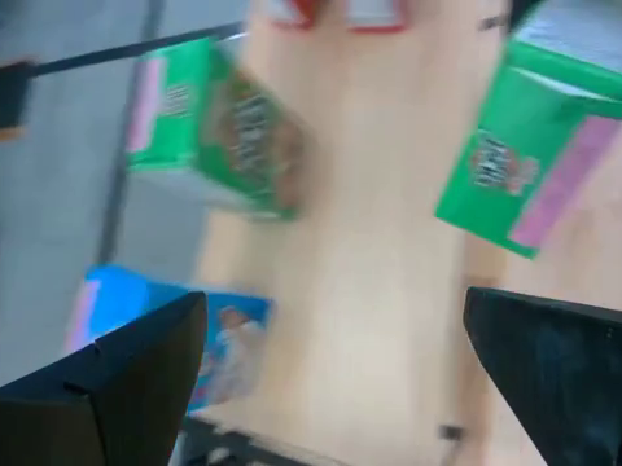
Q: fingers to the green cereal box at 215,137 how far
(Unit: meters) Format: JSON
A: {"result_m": 0.147}
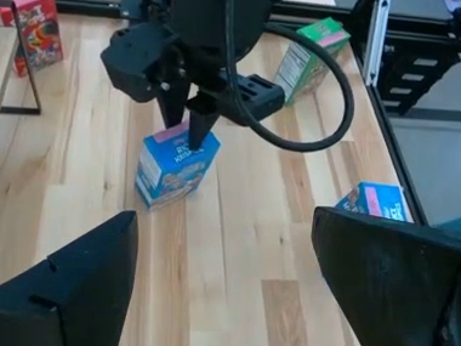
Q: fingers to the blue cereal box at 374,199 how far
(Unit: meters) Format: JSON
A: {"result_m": 0.355}
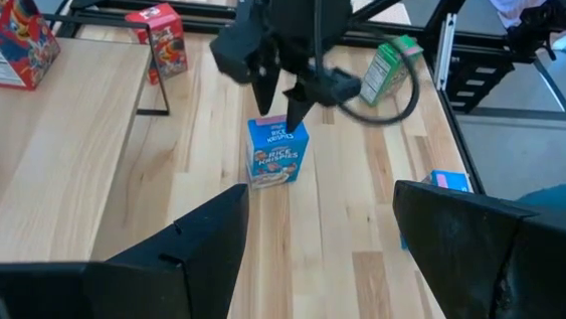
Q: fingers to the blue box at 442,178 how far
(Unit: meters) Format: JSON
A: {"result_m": 0.361}
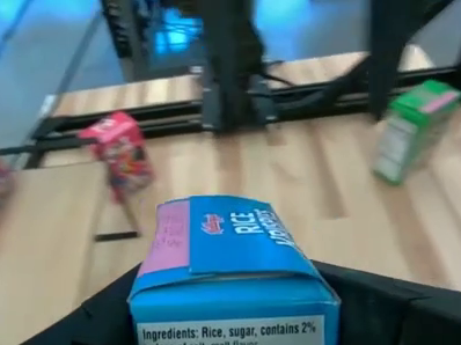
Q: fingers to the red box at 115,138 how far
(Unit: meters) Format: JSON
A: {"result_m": 0.424}
